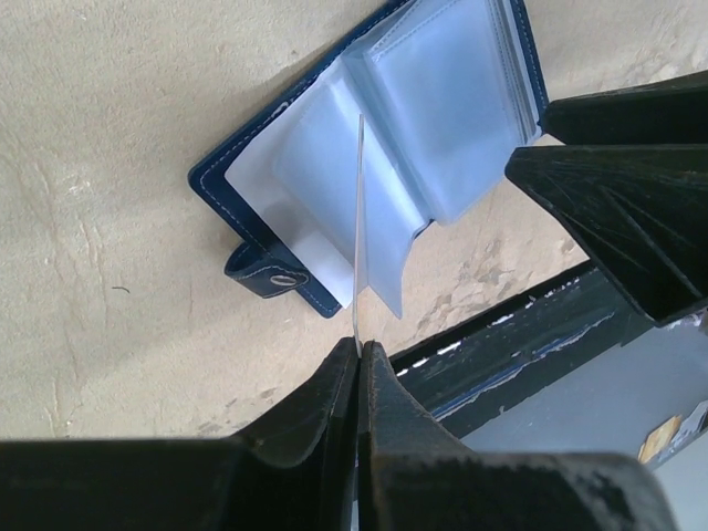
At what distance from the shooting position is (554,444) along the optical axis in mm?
487

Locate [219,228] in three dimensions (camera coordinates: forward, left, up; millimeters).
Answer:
(201, 55, 15)

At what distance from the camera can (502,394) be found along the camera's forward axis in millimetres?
375

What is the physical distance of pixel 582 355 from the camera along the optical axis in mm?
407

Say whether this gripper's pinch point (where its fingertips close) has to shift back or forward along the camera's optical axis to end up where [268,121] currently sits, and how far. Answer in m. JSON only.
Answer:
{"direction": "forward", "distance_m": 0.029}

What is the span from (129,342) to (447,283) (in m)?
0.173

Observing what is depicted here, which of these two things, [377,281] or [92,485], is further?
[377,281]

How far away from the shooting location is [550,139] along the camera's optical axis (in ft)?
0.847

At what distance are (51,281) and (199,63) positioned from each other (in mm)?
97

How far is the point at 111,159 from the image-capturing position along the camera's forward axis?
0.170m

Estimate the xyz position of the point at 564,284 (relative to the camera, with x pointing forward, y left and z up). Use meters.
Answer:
(0.344, -0.158, -0.014)

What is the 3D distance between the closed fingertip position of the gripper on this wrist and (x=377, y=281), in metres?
0.080

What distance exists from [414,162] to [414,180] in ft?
0.040

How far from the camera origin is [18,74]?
14.7cm

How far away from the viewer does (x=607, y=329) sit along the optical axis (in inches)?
15.87

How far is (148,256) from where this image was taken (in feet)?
0.636

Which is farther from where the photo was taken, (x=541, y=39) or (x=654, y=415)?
(x=654, y=415)

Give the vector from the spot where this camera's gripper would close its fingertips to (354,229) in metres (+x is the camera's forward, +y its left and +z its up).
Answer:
(0.059, 0.002, 0.041)

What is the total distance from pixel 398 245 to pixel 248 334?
0.086 metres

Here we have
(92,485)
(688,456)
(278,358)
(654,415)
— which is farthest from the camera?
(688,456)

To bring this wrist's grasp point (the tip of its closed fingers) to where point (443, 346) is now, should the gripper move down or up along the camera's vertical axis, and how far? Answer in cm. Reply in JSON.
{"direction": "down", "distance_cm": 2.9}

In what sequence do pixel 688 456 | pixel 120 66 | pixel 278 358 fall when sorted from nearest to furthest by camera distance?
pixel 120 66 → pixel 278 358 → pixel 688 456

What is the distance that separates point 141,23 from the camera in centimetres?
15.3

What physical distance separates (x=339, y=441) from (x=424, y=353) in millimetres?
239

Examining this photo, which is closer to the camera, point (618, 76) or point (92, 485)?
point (92, 485)

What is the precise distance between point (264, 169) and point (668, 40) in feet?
0.814

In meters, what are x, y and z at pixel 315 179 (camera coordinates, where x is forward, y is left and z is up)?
(0.189, 0.015, 0.034)
